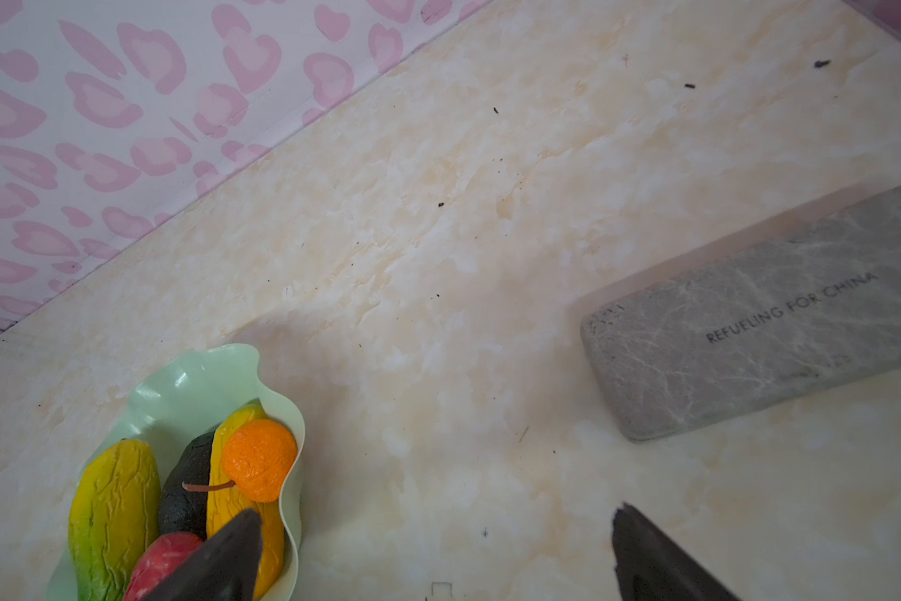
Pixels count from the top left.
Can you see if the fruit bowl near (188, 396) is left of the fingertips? yes
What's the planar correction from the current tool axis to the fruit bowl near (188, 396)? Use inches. To line the gripper up with the fruit bowl near (188, 396) in its own frame, it should move 7.9 in to the left and 3.9 in down.
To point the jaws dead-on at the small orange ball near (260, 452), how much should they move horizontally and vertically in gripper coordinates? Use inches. The alignment correction needed for the small orange ball near (260, 452) in the gripper's frame is 4.2 in to the left and 3.3 in down.
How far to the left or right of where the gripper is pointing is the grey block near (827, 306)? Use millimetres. Roughly 174 mm to the right.
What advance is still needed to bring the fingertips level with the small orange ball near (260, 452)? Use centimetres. Roughly 10.9 cm ahead of the tips.
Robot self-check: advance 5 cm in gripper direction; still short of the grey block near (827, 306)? yes
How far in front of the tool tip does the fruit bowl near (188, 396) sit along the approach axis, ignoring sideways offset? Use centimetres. Looks like 18.2 cm.
